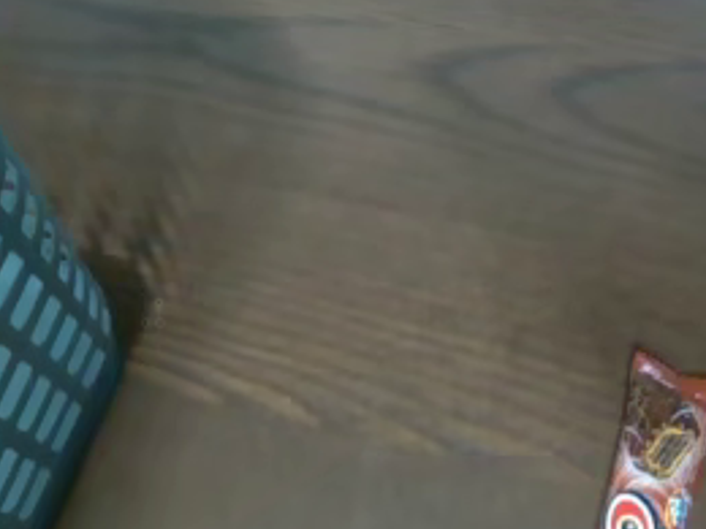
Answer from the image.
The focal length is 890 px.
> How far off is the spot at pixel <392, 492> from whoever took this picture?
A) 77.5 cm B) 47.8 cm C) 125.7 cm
B)
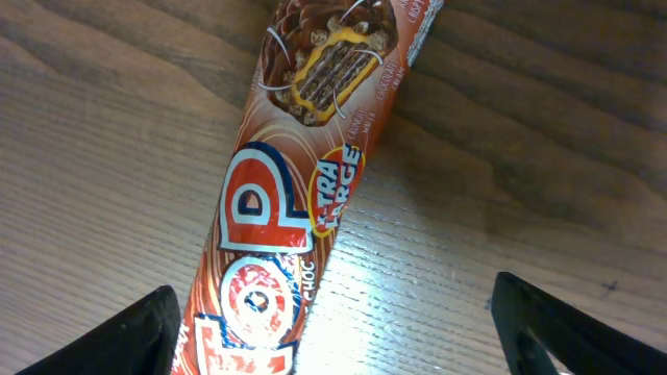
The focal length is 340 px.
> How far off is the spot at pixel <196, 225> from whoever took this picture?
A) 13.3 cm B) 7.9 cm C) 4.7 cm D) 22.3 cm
A)
